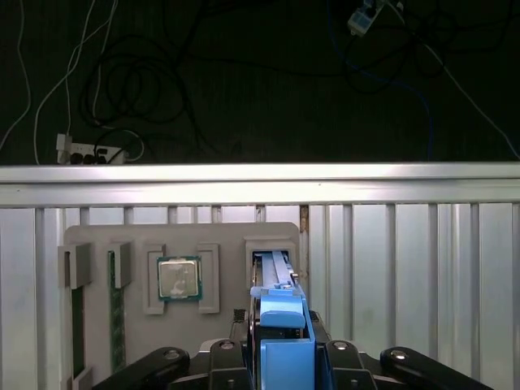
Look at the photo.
(1) Tell me the distance between the camera and the memory sticks @ column 116, row 309. Answer in a sentence.
Solution: The distance from the camera to the memory sticks @ column 116, row 309 comes out to 0.268 meters.
(2) Width across the processor @ column 179, row 279, please. Answer in a sentence.
Solution: A gripper closing on the processor @ column 179, row 279 needs an opening of about 0.036 meters.
(3) Can you tell how far the grey parts tray @ column 231, row 236 is from the camera? Answer in a sentence.
Solution: The distance between the lens and the grey parts tray @ column 231, row 236 is 0.286 meters.
